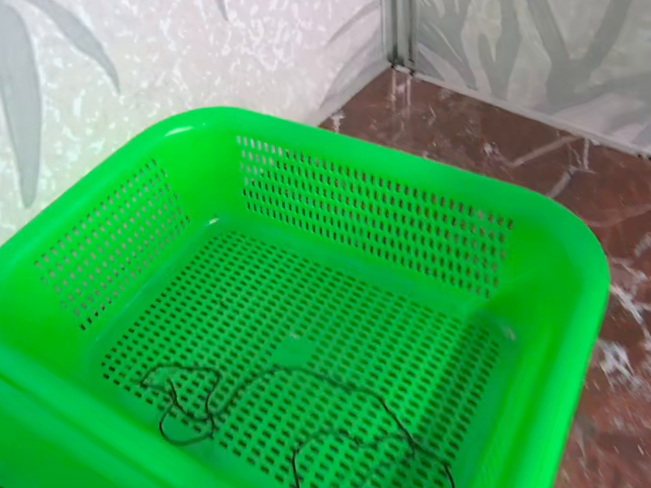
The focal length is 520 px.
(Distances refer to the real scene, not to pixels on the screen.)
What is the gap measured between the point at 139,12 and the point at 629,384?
1.522 feet

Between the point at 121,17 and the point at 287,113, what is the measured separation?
22.4 cm

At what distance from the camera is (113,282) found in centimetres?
43.8

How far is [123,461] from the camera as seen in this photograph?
0.859 feet

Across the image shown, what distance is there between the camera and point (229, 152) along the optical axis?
1.556 feet

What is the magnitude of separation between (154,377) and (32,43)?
0.802 ft

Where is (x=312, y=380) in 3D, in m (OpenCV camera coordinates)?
(-0.009, 0.096, 0.381)

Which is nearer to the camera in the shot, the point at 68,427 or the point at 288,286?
the point at 68,427

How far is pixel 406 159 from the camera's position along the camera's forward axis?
0.397 metres

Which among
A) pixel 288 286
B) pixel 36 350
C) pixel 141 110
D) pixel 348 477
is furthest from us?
pixel 141 110

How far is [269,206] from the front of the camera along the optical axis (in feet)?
1.590

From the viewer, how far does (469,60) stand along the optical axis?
2.200 feet

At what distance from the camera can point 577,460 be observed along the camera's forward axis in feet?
1.089

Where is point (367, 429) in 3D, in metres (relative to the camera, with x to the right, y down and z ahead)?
(0.029, 0.120, 0.351)

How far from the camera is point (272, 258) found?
46.9 cm

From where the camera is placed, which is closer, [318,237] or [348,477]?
[348,477]

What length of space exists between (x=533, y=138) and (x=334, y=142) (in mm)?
240

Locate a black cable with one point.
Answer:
(302, 442)
